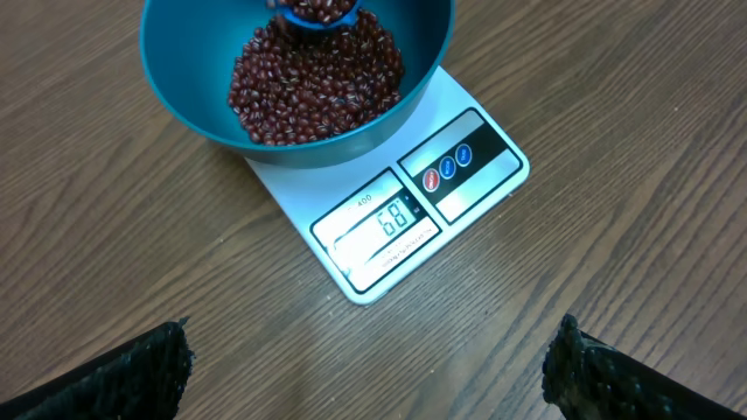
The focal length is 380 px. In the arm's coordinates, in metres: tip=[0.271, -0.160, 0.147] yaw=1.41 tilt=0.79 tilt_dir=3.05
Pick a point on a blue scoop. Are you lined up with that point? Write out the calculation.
Blue scoop: pixel (348, 19)
Going straight down, the gripper lands at: (388, 343)
Offset right in the image: about -0.026 m
Offset up in the image: about 0.210 m
Image right, in the arm's axes = (cos(yaw), sin(yaw)) = (cos(1.41), sin(1.41)) = (0.160, 0.987)
Image up, in the arm's axes = (-sin(yaw), cos(yaw)) = (-0.987, 0.160)
Move = offset right * image right + offset up * image up = -0.026 * (0.160, 0.987) + 0.210 * (-0.987, 0.160) = (-0.211, 0.008) m
New position = tip + move = (0.271, -0.160) + (-0.211, 0.008) = (0.060, -0.152) m
Distance to move = sqrt((-0.211)^2 + 0.008^2) = 0.211 m
Lined up (within 0.02 m)? 0.211 >= 0.02, so no
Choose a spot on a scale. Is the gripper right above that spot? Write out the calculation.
Scale: pixel (377, 209)
Going straight down, the gripper lands at: (388, 343)
Offset right in the image: about -0.007 m
Offset up in the image: about 0.083 m
Image right, in the arm's axes = (cos(yaw), sin(yaw)) = (cos(1.41), sin(1.41)) = (0.160, 0.987)
Image up, in the arm's axes = (-sin(yaw), cos(yaw)) = (-0.987, 0.160)
Move = offset right * image right + offset up * image up = -0.007 * (0.160, 0.987) + 0.083 * (-0.987, 0.160) = (-0.083, 0.006) m
New position = tip + move = (0.271, -0.160) + (-0.083, 0.006) = (0.188, -0.154) m
Distance to move = sqrt((-0.083)^2 + 0.006^2) = 0.083 m
Lined up (within 0.02 m)? 0.083 >= 0.02, so no
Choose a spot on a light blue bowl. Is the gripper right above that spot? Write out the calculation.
Light blue bowl: pixel (195, 30)
Going straight down, the gripper lands at: (388, 343)
Offset right in the image: about -0.118 m
Offset up in the image: about 0.182 m
Image right, in the arm's axes = (cos(yaw), sin(yaw)) = (cos(1.41), sin(1.41)) = (0.160, 0.987)
Image up, in the arm's axes = (-sin(yaw), cos(yaw)) = (-0.987, 0.160)
Move = offset right * image right + offset up * image up = -0.118 * (0.160, 0.987) + 0.182 * (-0.987, 0.160) = (-0.199, -0.087) m
New position = tip + move = (0.271, -0.160) + (-0.199, -0.087) = (0.072, -0.247) m
Distance to move = sqrt((-0.199)^2 + (-0.087)^2) = 0.217 m
Lined up (within 0.02 m)? 0.217 >= 0.02, so no
